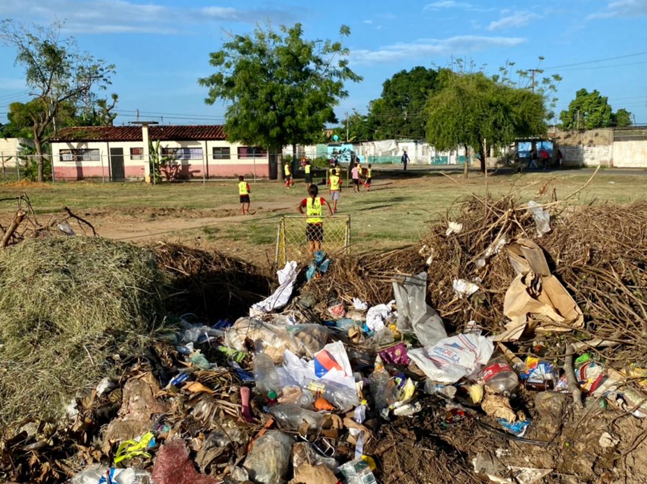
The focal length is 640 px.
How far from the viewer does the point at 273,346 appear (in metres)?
4.85

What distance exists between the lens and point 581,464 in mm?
3688

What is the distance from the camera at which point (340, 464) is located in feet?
11.8

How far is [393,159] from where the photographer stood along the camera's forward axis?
50247 millimetres

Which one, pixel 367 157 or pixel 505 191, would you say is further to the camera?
pixel 367 157

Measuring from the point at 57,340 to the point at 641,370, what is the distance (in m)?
3.97

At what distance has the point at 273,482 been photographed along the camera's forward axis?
337 centimetres

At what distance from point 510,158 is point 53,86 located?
26.5 metres

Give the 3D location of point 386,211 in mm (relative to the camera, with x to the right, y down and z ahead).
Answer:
(1543, -747, 15520)

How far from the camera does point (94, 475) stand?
3434 millimetres

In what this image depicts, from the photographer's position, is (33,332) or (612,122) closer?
(33,332)

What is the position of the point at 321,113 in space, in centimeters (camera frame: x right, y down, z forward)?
(-7, -555, 2751)

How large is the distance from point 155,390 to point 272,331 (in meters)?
1.19

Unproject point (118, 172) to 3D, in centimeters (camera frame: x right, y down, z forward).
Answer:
(-1064, -361, 3320)

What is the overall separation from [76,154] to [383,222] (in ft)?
80.0

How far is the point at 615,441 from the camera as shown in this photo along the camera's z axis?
3813 millimetres

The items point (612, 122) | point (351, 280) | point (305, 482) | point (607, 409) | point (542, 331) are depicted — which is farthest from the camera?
point (612, 122)

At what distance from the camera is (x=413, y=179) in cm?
2966

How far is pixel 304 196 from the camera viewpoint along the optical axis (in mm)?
21248

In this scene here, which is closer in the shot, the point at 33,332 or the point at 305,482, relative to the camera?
the point at 305,482

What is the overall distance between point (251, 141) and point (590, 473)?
25.1 m

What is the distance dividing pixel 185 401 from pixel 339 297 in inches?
99.2

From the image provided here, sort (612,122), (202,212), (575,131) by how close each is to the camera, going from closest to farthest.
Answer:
(202,212) < (575,131) < (612,122)
